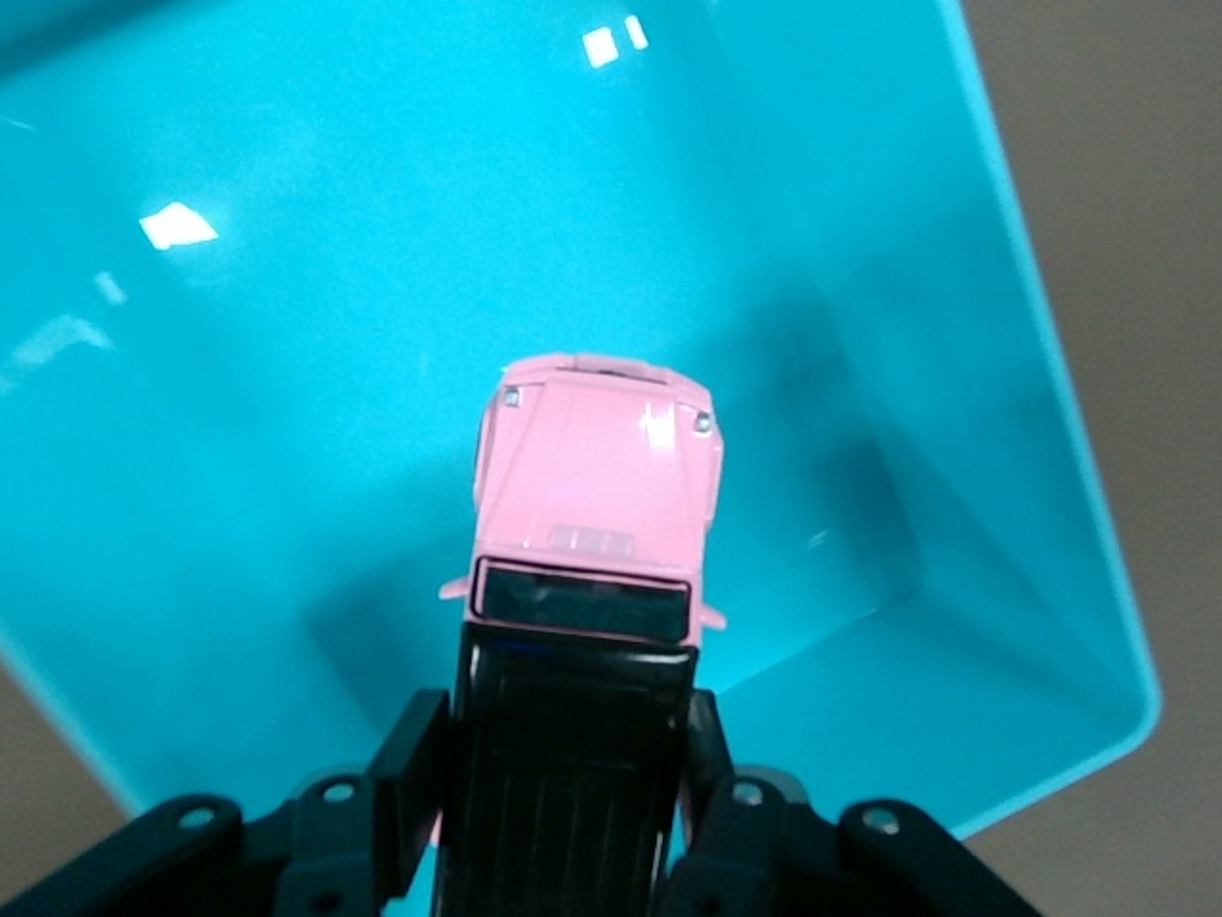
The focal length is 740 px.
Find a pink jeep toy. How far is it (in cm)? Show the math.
Location: (600, 447)
Edge pixels: (579, 632), (608, 358)
Size in the image = √((608 - 579)² + (632 - 358)²) = 276 px
Physical size ≈ 5.5 cm
Depth = focal length · physical size / size in the image = 740 · 5.5 / 276 = 14.7 cm
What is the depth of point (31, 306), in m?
0.197
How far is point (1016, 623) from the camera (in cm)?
23.8
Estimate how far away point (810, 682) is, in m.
0.257
